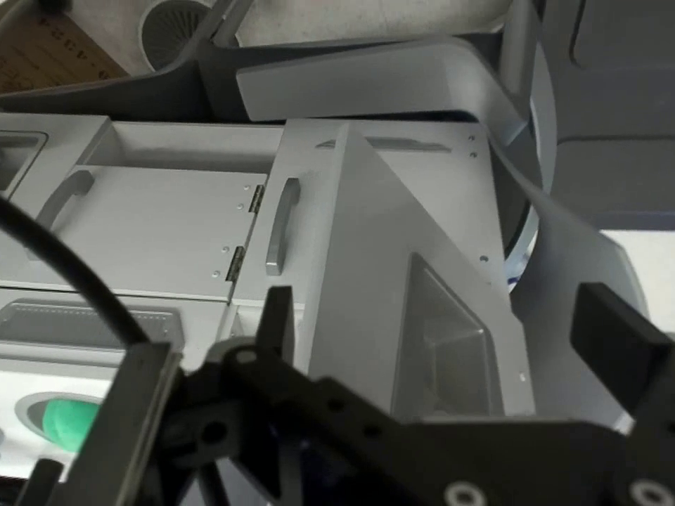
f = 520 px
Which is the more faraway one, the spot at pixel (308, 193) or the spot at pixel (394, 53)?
The spot at pixel (308, 193).

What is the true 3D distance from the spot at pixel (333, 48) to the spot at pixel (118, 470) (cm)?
49.1 centimetres.

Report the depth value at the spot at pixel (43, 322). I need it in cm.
46.6 centimetres.

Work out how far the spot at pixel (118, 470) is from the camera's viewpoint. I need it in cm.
8.2 centimetres.

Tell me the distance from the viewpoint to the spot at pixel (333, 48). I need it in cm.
51.1 centimetres.

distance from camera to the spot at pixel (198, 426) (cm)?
11.2 centimetres.

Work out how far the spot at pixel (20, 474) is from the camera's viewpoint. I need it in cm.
65.7 centimetres.

